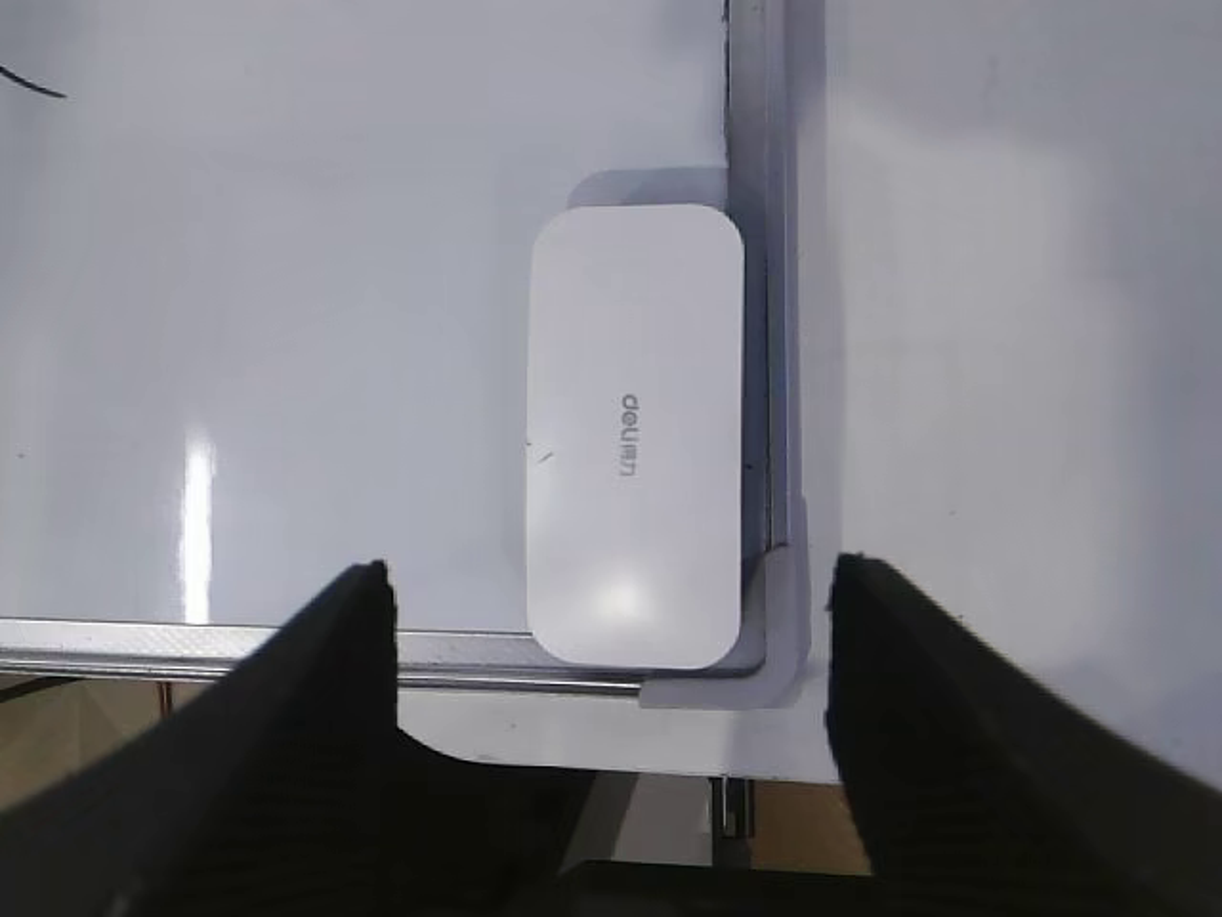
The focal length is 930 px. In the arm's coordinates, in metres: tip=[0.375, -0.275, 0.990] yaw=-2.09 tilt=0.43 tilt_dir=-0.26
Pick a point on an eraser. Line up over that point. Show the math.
Eraser: at (634, 436)
Going straight down, the gripper lands at: (656, 508)
Gap right in the picture ≈ -0.006 m
Gap up in the picture ≈ 0.019 m
Picture right, in the arm's axes = (cos(yaw), sin(yaw)) = (cos(-2.09), sin(-2.09)) = (-0.496, -0.868)
Picture up, in the arm's axes = (-sin(yaw), cos(yaw)) = (0.868, -0.496)
Move = gap right × picture right + gap up × picture up = -0.006 × (-0.496, -0.868) + 0.019 × (0.868, -0.496) = (0.019, -0.004) m
New position = tip + move = (0.375, -0.275) + (0.019, -0.004) = (0.394, -0.279) m
Length of the move = √(0.019² + (-0.004)²) = 0.019 m
Lined up before moving (within 0.02 m)? 0.019 < 0.02, so yes
